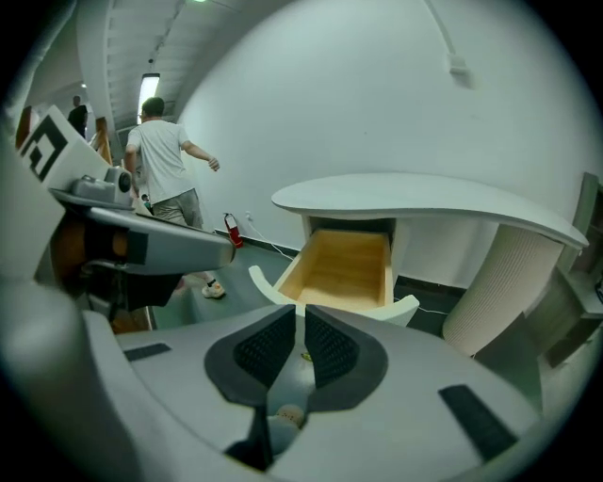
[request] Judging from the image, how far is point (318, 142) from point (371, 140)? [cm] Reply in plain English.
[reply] About 31.2cm apart.
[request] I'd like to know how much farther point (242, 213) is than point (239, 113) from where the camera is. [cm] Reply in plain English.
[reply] 66.5cm farther.
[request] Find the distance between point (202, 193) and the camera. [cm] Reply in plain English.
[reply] Looks like 212.5cm.
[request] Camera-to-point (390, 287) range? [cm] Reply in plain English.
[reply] Point (390, 287) sits about 22.6cm away.
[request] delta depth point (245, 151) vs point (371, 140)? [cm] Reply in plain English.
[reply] Point (245, 151) sits 52.4cm further back.
